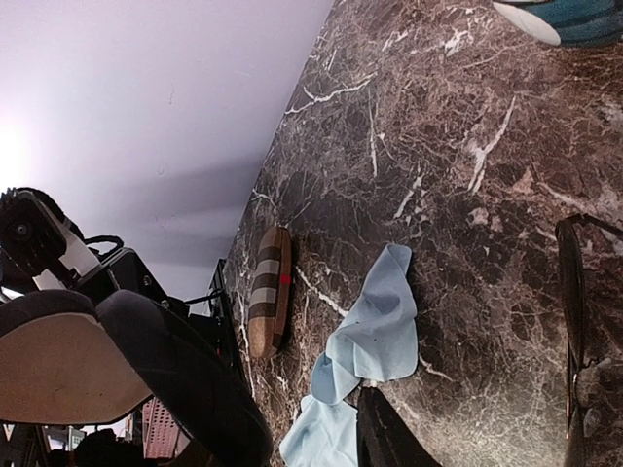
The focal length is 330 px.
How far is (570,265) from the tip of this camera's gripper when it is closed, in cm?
11.6

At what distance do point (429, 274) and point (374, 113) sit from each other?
188mm

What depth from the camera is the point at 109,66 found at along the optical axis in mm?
508

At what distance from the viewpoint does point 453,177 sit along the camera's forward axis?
210mm

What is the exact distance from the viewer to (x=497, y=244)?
0.17 m

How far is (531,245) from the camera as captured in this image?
14.8 centimetres

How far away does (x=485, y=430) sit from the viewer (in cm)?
13.8

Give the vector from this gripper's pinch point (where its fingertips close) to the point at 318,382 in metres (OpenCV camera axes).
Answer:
(0.013, 0.067, 0.157)

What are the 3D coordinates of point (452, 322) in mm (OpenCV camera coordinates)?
(90, 53, 182)

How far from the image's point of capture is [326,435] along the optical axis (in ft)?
0.81

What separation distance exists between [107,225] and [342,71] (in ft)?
1.82

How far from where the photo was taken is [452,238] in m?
0.20

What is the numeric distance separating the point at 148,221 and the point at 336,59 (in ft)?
1.60

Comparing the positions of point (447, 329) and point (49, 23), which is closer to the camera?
point (447, 329)

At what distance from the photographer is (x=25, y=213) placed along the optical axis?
0.15 metres

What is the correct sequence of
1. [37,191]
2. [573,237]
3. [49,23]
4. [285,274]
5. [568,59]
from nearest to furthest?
1. [573,237]
2. [568,59]
3. [37,191]
4. [285,274]
5. [49,23]

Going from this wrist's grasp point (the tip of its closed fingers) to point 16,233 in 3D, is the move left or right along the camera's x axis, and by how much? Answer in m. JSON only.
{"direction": "left", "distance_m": 0.169}

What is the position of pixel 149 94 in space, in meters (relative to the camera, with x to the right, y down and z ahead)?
(-0.293, -0.268, 0.557)

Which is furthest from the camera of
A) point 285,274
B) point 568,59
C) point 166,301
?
point 285,274

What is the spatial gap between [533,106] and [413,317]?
0.508 feet

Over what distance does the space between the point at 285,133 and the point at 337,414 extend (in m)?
0.46

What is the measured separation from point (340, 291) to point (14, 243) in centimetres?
25.8

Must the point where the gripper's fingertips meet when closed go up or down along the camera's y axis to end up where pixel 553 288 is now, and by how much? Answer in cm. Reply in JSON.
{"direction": "up", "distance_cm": 2.5}

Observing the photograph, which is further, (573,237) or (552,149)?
(552,149)

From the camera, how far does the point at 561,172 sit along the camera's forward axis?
0.14 metres

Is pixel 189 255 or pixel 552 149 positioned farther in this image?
pixel 189 255

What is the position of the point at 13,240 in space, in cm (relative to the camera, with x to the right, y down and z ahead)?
(-17.2, 0.4, 14.7)
